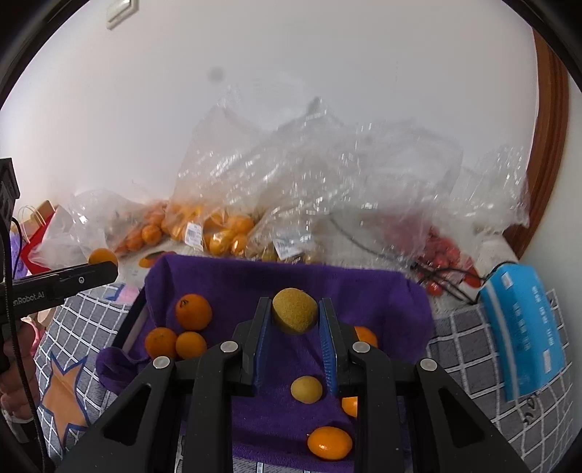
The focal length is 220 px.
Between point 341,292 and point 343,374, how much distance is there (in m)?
0.173

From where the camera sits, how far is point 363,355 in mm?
71

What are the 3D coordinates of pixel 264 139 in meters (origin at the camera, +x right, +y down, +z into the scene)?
(-0.042, -0.147, 0.277)

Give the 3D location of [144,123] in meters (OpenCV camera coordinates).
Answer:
(-0.285, -0.236, 0.304)

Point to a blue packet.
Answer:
[524, 328]

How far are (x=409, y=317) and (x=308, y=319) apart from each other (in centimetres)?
14.3

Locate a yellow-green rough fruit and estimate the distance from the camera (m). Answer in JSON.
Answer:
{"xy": [294, 315], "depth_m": 0.107}

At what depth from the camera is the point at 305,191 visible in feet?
0.827

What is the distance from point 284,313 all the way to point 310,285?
0.473 ft

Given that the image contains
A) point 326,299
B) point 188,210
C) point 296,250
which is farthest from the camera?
point 188,210

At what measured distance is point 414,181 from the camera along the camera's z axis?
0.170 m

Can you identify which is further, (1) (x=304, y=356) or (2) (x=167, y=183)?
(2) (x=167, y=183)

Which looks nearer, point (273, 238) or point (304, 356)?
point (304, 356)

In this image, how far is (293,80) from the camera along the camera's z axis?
0.254m

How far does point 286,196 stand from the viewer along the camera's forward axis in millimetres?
270

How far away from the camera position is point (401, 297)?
0.708 feet

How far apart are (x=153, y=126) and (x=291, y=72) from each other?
268mm

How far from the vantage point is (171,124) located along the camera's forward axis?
309mm

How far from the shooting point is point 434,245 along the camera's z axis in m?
0.265
